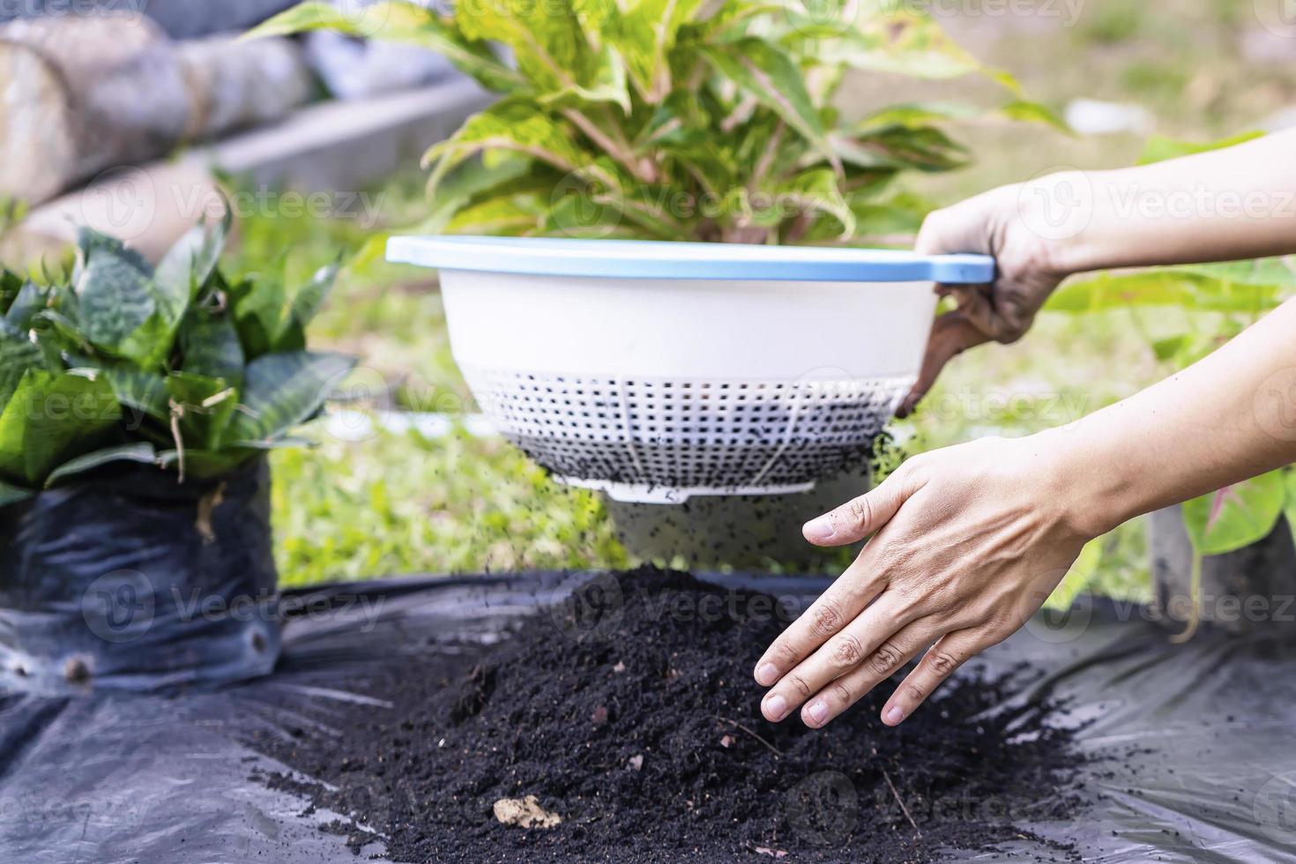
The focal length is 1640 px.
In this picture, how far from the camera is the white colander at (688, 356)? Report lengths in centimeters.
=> About 79.8cm.
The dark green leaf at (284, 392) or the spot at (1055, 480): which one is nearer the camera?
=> The spot at (1055, 480).
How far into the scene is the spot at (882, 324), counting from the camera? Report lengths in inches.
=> About 32.4in.
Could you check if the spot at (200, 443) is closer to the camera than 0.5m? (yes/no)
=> No.
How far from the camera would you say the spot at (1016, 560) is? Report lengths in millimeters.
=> About 725mm.
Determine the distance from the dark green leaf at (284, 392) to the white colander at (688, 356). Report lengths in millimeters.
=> About 299mm.
